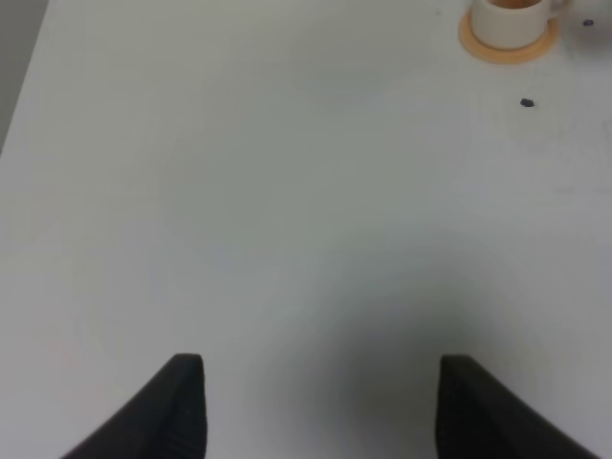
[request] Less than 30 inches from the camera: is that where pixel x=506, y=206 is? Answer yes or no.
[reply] yes
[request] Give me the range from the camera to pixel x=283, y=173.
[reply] 40 centimetres
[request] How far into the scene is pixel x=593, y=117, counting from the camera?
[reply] 37 centimetres
